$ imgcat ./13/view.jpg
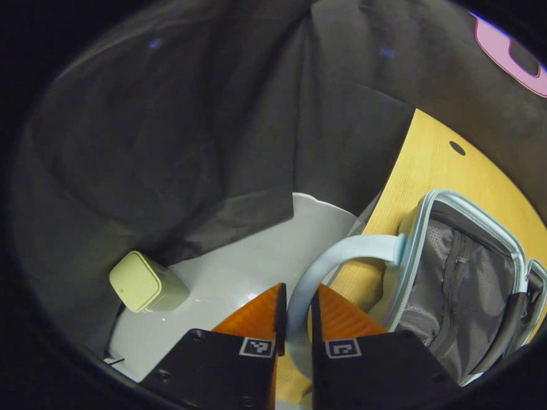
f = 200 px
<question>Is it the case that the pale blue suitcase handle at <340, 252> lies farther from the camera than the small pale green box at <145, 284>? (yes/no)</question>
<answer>no</answer>
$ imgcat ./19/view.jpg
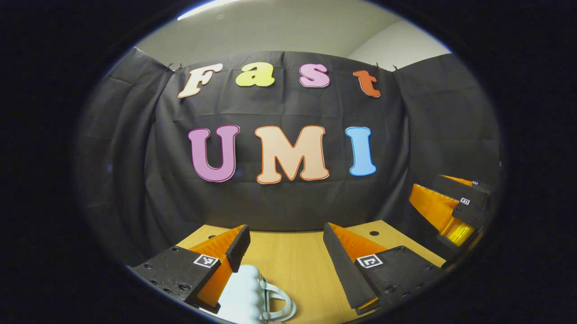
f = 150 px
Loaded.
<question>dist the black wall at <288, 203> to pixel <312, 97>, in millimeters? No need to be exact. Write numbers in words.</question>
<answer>six hundred thirty-four millimetres</answer>
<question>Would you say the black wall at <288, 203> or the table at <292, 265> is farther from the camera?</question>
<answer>the black wall</answer>
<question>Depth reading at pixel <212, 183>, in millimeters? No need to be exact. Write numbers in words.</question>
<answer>six hundred seventy-three millimetres</answer>
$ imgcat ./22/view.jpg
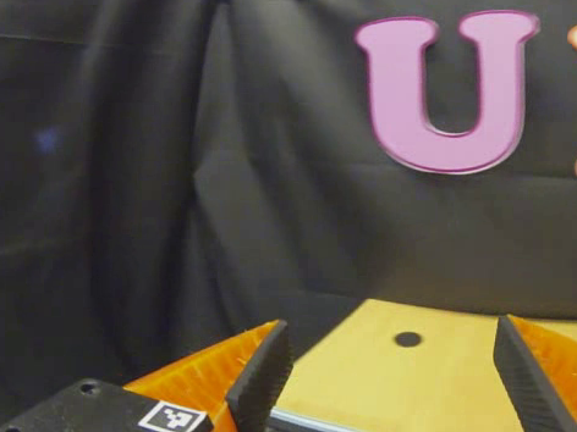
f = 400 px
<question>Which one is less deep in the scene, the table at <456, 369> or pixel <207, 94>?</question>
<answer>the table at <456, 369></answer>
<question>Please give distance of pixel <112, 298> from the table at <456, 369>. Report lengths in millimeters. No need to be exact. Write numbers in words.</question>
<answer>six hundred ninety-four millimetres</answer>
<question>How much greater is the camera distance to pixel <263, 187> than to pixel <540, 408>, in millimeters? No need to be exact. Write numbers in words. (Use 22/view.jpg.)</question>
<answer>seven hundred ninety-one millimetres</answer>
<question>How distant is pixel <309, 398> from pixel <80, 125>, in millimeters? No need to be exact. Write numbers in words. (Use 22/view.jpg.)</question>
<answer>six hundred sixty-seven millimetres</answer>
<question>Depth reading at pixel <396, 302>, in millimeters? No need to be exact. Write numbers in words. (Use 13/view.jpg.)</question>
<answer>ninety-seven millimetres</answer>
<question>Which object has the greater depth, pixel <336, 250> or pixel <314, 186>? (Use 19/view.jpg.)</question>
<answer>pixel <314, 186></answer>
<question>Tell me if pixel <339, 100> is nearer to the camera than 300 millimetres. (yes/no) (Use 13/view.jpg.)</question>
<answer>no</answer>
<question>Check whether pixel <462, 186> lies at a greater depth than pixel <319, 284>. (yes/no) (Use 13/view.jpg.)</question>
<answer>yes</answer>
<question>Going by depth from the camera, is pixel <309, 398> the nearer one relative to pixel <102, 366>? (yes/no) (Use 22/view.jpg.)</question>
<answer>yes</answer>
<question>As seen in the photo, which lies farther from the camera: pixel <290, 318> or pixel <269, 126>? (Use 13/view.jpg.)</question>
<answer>pixel <269, 126></answer>
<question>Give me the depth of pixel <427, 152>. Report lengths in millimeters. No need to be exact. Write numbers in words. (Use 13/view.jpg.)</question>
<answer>two hundred ninety-two millimetres</answer>
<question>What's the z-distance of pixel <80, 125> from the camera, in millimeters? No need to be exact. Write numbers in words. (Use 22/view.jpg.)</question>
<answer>six hundred seventy-eight millimetres</answer>
